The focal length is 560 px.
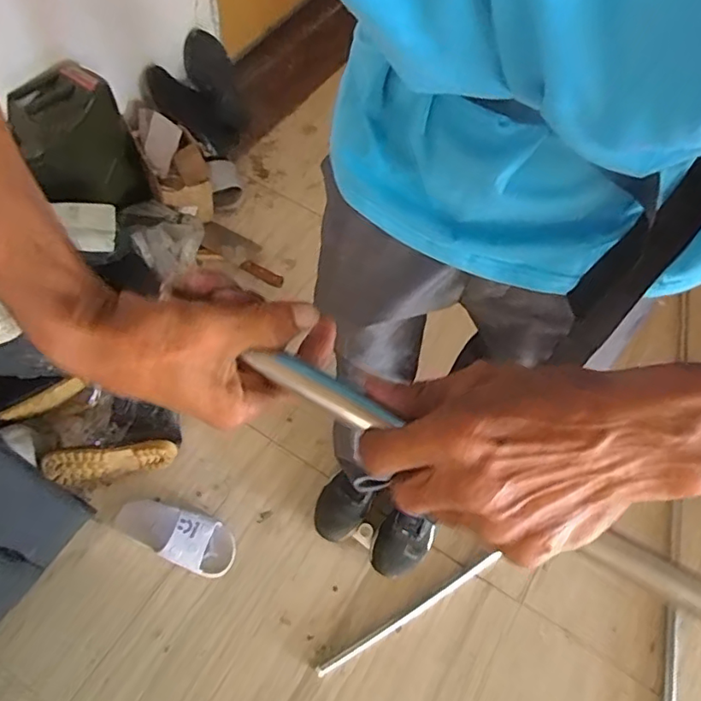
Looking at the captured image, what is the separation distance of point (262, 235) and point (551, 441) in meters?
1.512

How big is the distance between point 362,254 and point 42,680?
0.931 m

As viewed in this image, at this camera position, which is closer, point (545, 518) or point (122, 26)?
point (545, 518)

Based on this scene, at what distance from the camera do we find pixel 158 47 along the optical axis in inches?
56.14

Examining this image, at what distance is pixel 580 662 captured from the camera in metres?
1.023

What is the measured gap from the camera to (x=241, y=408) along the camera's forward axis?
11.61 inches

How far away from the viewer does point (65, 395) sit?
1.207 m

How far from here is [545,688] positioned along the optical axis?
3.302 ft

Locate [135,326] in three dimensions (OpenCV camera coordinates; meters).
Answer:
(-0.104, -0.011, 0.270)

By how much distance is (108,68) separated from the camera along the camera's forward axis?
134.5cm

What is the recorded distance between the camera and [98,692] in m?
0.955

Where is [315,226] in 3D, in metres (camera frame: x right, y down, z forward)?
(-0.110, -0.382, 1.727)

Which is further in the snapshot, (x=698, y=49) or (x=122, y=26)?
(x=122, y=26)

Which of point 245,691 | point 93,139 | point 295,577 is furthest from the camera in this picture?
point 93,139

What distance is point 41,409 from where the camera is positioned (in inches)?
45.91

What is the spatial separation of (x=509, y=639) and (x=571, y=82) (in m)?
1.050

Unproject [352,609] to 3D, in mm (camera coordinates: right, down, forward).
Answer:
(4, 487, 1051)

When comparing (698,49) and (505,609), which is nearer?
(698,49)

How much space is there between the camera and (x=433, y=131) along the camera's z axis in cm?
42.2

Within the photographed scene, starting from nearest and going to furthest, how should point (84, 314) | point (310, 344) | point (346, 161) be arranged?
point (84, 314)
point (310, 344)
point (346, 161)

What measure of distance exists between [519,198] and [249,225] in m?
1.319

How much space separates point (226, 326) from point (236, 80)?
1548mm

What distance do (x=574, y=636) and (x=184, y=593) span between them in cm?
73.8
